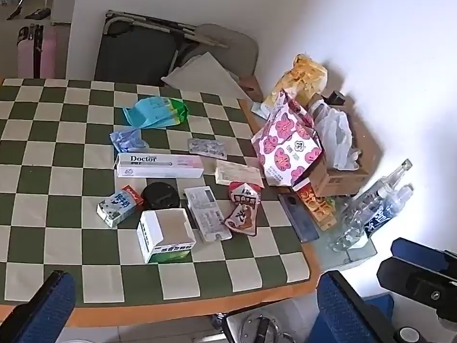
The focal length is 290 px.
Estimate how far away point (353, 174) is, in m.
0.734
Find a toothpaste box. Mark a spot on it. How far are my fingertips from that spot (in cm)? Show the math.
Where the fingertips would meet: at (194, 264), depth ~ 13.1 cm
Toothpaste box: at (130, 165), depth ~ 64.5 cm
Forward = object depth - fingertip depth = 64.5 - 13.1 = 51.4 cm
Right of the fingertips ~ -14.4 cm
Down from the fingertips ~ -8.5 cm
Distance = sqrt(forward**2 + right**2 + down**2) = sqrt(51.4**2 + (-14.4)**2 + (-8.5)**2) = 54.1 cm
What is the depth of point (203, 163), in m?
0.772
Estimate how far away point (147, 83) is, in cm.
148.1
